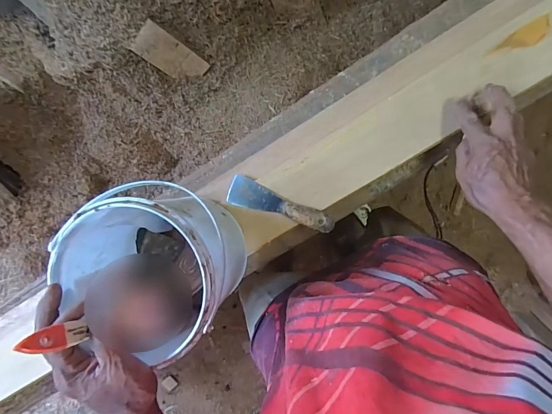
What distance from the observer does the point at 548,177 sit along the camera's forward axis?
124.7cm

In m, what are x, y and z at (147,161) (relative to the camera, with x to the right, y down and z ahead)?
(-0.431, -0.153, 1.152)

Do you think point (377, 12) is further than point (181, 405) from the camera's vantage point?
No

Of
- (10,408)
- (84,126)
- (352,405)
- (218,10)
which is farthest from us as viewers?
(84,126)

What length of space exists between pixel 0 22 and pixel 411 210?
131.9 cm

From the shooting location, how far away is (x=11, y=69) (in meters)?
0.97

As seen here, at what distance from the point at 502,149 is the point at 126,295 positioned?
0.47 m

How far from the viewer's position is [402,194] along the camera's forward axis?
121.0 cm

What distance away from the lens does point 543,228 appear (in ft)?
1.22

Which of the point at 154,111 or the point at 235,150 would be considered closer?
the point at 235,150

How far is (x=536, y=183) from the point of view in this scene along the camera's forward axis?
4.129 ft

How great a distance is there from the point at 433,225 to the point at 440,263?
838mm

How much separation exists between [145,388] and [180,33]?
2.538 feet

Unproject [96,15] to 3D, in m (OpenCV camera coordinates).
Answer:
(-0.395, -0.422, 0.757)

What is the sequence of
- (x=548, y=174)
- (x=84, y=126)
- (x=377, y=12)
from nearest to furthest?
1. (x=377, y=12)
2. (x=84, y=126)
3. (x=548, y=174)

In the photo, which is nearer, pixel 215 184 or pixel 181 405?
pixel 215 184

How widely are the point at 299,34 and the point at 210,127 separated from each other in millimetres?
350

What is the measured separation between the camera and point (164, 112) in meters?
0.98

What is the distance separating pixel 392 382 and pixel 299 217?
29.3 centimetres

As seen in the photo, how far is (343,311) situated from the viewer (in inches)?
12.78

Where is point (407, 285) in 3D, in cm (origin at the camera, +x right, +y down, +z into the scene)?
(14.8, 8.8, 38.6)

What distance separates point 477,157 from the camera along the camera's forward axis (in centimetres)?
42.3

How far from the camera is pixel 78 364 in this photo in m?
0.34
